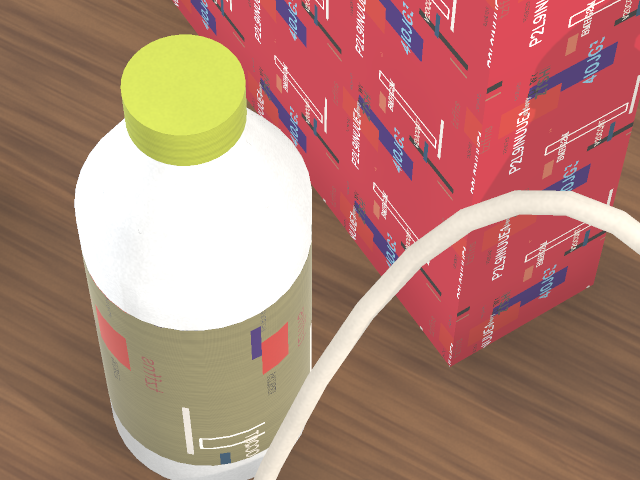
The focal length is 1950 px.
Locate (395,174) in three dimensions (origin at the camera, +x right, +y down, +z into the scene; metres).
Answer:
(0.022, -0.019, 0.573)

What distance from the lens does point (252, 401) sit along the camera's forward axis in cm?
55.0

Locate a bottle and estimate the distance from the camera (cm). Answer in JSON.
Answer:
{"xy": [197, 264], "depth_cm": 48.9}

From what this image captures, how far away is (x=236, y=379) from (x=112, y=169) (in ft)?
0.255

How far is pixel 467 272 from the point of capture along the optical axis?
56.4 cm

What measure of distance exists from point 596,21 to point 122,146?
0.405 feet

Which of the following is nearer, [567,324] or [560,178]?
[560,178]

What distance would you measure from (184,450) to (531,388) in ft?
0.373

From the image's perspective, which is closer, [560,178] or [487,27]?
[487,27]

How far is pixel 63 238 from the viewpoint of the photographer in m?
0.637

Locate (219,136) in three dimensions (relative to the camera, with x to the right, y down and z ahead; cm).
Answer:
(-2.4, -2.5, 46.5)

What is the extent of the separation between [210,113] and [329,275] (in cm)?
17.5

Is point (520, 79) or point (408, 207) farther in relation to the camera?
point (408, 207)

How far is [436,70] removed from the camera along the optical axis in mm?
508

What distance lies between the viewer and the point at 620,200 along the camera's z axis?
0.646 meters

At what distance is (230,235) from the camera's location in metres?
0.487

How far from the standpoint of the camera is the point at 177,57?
0.472 m

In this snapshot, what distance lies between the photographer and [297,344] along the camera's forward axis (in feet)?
1.795
